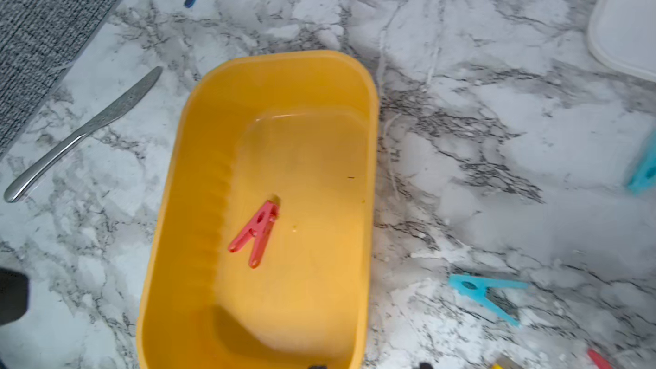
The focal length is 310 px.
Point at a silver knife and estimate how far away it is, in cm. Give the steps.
Location: (78, 136)
Endpoints: (5, 199), (162, 71)
Size in the image = √((162 − 5)² + (199 − 71)²) = 203 px
Real size ≈ 22.4 cm
Distance from the camera = focal length × real size / size in the image = 310 × 22.4 / 203 = 34.2 cm
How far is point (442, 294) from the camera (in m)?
0.247
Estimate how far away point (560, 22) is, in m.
0.282
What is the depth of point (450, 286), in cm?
24.7
